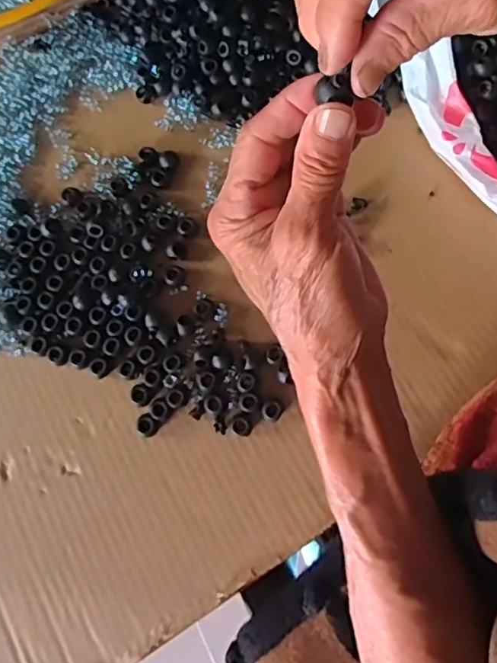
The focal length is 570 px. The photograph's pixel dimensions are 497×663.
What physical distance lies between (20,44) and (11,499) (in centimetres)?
35.6

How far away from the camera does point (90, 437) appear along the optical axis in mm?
424

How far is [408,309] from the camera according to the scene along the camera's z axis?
40.9 cm

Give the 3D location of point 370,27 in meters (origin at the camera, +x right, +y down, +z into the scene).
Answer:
(0.042, -0.106, 0.178)

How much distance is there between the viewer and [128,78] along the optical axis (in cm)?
44.8

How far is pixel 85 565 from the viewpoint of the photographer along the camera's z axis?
0.413 meters

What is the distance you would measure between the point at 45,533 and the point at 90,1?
0.412 metres

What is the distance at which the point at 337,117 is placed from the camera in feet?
0.649

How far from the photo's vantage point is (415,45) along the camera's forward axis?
0.585 feet

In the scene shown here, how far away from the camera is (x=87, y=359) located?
0.419 meters

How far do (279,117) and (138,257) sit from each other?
234 millimetres

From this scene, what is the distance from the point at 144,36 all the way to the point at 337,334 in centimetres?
33.9

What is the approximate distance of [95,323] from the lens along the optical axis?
0.422 m

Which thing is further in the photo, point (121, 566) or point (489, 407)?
point (121, 566)

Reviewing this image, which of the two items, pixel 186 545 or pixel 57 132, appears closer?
pixel 186 545

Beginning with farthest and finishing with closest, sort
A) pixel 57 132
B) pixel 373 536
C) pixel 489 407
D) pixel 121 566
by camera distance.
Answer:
pixel 57 132
pixel 121 566
pixel 489 407
pixel 373 536

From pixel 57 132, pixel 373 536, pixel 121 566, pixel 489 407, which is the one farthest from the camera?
pixel 57 132

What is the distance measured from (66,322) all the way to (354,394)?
0.249 m

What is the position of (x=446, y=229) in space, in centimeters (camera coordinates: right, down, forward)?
(15.0, -7.9, 41.1)

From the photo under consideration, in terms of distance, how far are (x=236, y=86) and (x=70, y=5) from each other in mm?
172

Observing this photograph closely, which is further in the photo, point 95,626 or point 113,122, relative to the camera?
point 113,122

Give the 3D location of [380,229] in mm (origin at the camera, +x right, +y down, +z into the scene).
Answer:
(101, -80, 417)

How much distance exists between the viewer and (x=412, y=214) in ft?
1.365
